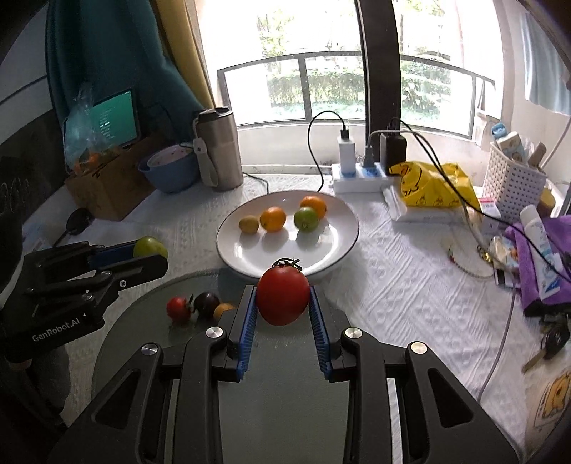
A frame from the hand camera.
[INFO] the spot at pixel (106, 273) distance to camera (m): 0.102
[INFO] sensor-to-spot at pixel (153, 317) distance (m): 0.218
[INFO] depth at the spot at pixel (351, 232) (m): 0.252
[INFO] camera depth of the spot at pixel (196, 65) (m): 0.327
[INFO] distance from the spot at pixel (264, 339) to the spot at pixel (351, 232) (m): 0.154
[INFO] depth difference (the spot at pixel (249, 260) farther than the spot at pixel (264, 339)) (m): 0.077
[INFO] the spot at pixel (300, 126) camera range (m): 1.692
